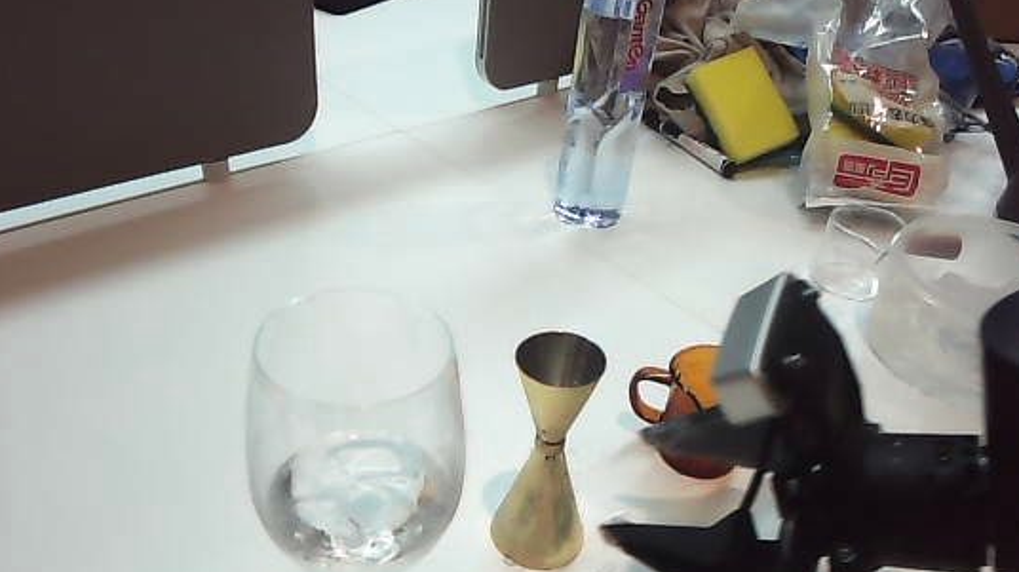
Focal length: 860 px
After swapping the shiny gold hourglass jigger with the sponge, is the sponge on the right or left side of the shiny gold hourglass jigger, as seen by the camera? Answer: left
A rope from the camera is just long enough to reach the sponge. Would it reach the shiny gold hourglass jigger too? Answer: yes
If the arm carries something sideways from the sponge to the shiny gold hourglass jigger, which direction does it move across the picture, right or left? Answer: left
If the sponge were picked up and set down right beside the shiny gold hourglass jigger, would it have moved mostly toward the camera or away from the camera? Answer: toward the camera
